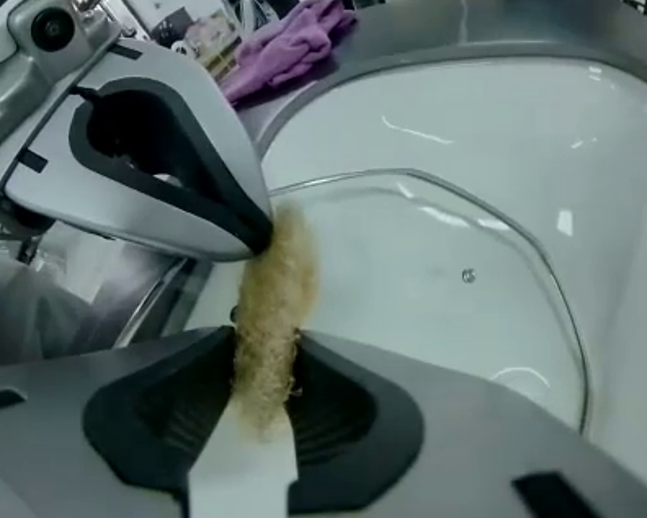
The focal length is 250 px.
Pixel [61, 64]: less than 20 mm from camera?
No.
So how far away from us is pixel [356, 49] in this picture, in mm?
179 mm.
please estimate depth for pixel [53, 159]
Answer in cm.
5.1 cm.
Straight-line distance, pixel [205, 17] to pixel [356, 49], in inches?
195.1 in.
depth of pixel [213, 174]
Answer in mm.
81 mm.
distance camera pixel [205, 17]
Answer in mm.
2596 mm.
